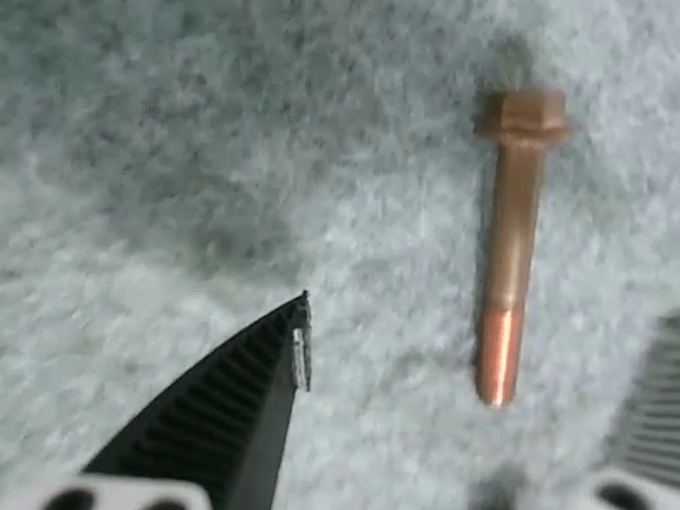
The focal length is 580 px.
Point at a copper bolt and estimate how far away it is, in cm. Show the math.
Position in the image: (509, 243)
Edge pixels: (476, 342), (533, 87)
Size in the image = √((533 − 476)² + (342 − 87)²) = 261 px
Physical size ≈ 6.2 cm
Distance = focal length × physical size / size in the image = 580 × 6.2 / 261 = 13.8 cm
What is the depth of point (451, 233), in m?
0.135
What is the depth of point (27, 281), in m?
0.118
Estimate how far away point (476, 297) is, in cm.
13.9
